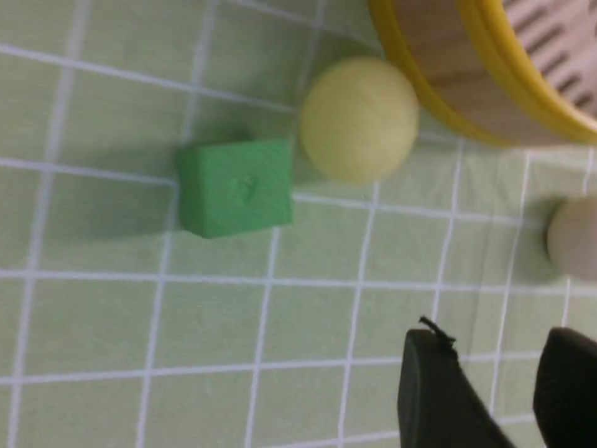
[request] Which way, right or left, would the green cube at (234, 175) travel in the picture if someone kicked it straight away from the smooth pale yellow bun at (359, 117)?
[reply] Left
[request] After swapping the positions of the green cube at (234, 175) and the smooth pale yellow bun in an editor, which side of the smooth pale yellow bun is the green cube at (234, 175) on, left or right?
[reply] Right
[request] Which way, right or left, should you tell someone standing in front of the camera and facing it to turn so the basket at (535, 72) is straight ahead?
[reply] Left
